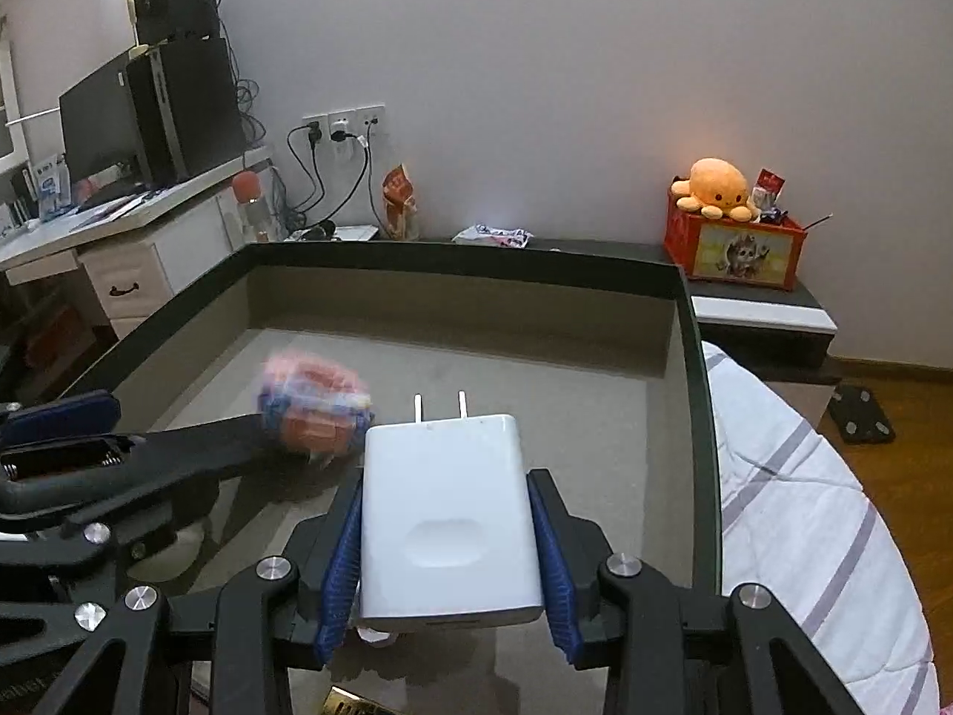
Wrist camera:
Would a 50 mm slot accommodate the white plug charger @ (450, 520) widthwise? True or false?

true

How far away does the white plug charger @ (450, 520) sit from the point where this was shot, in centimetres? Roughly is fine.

I'd say 9 cm.

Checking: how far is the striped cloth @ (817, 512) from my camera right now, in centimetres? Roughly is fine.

It's about 14 cm away.

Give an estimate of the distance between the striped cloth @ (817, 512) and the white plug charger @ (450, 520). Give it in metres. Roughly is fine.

My estimate is 0.17 m.

